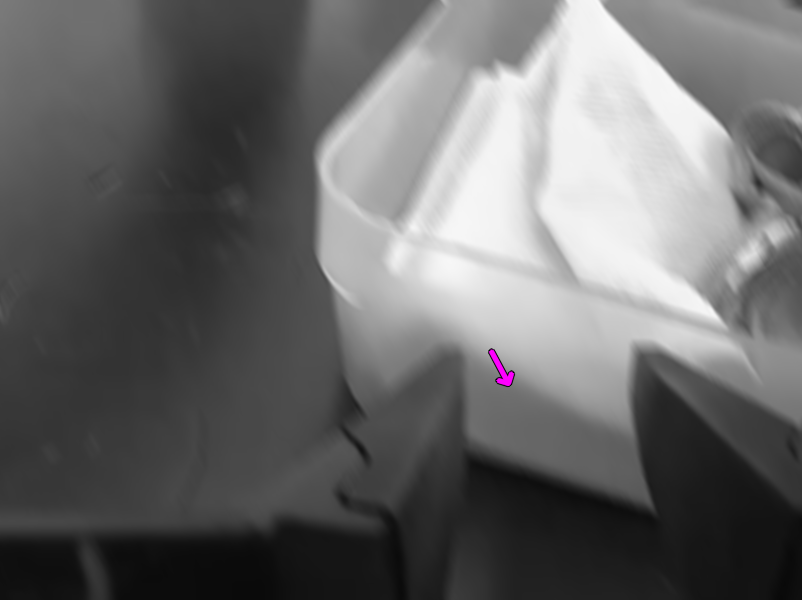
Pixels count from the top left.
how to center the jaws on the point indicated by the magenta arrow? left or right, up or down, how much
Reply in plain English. 0.7 centimeters left and 1.1 centimeters down, then it's aligned.
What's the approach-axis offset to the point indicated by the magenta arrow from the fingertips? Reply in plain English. 1.8 centimeters from the fingertips.
